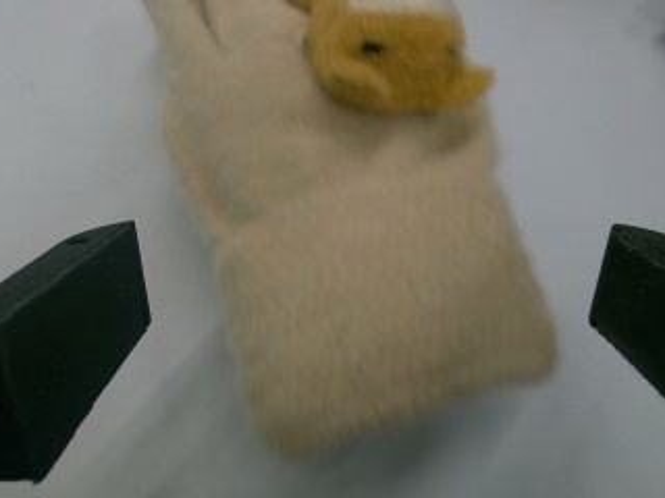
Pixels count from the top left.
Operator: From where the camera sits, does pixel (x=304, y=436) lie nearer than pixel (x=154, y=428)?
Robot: Yes
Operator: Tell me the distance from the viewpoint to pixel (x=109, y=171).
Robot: The camera is 15.2 centimeters from pixel (x=109, y=171).
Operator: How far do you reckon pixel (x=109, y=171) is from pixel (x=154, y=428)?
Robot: Straight line: 8.5 centimeters.
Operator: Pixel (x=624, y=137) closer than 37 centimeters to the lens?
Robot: Yes
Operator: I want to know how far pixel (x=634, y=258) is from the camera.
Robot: 6.6 centimeters, roughly.
